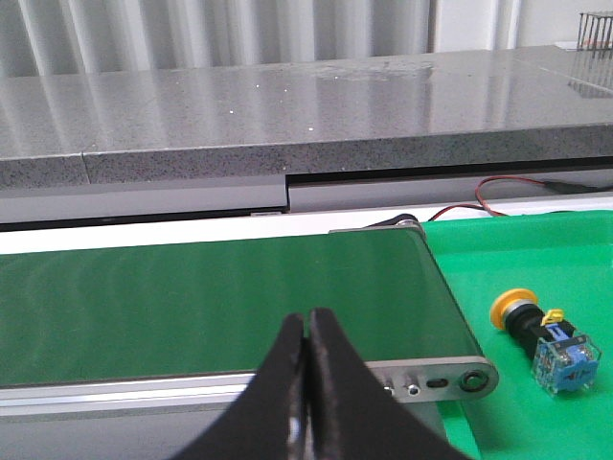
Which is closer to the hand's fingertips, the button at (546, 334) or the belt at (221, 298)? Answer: belt
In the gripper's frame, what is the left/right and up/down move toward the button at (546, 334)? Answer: right 14.8 cm / down 9.9 cm
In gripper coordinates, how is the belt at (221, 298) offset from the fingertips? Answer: left 5.4 cm / down 8.0 cm / forward 16.3 cm
